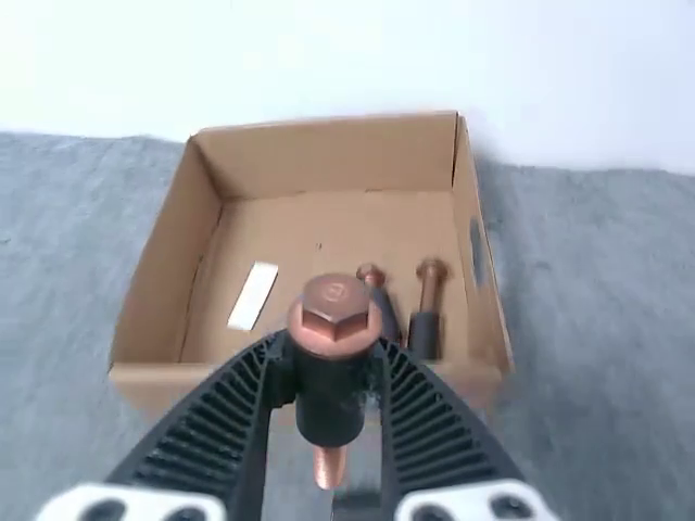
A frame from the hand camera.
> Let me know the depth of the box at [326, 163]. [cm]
The distance between the lens and the box at [326, 163] is 36.7 centimeters.
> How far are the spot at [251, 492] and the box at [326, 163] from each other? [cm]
The 3D distance between the spot at [251, 492] and the box at [326, 163] comes to 30.3 centimeters.
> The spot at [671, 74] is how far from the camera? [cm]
From the viewpoint of this photo, the spot at [671, 74] is 32.7 centimeters away.
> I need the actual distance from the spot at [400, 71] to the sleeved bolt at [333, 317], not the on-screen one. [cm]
distance from the spot at [400, 71] to the sleeved bolt at [333, 317] is roughly 29.8 centimeters
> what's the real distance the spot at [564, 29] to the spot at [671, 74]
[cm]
A straight line from the spot at [564, 29] to the spot at [671, 74] would be 8.0 centimeters long.
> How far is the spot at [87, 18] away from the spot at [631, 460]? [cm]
Measured point to point, the spot at [87, 18] and the spot at [631, 460] are 47.0 centimeters apart.
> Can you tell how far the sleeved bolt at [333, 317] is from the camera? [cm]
Along the camera's viewing axis, the sleeved bolt at [333, 317] is 10.9 centimeters out.
